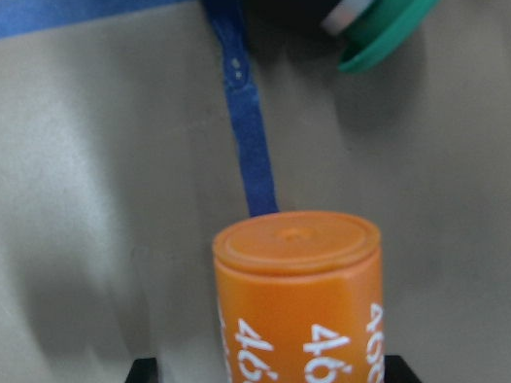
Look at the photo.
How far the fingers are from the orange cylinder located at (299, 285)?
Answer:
roughly 67 mm
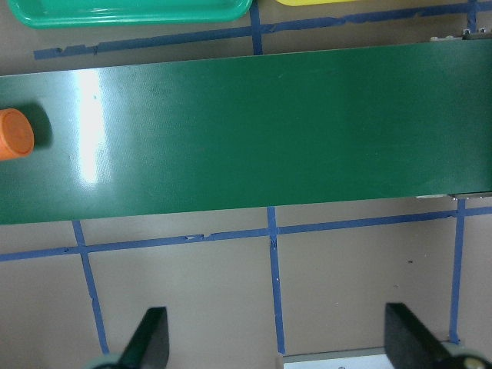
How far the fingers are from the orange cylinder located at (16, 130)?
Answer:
roughly 304 mm
